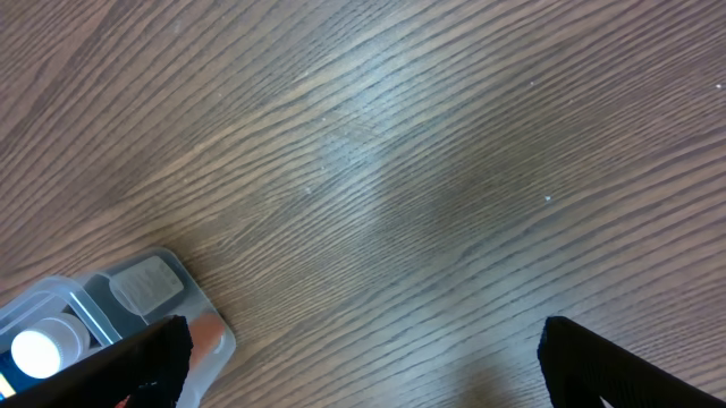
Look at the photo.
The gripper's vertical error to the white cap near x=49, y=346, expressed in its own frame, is 9 centimeters down.
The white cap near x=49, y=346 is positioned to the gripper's left.
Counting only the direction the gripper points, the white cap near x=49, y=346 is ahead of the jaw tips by 8 centimeters.
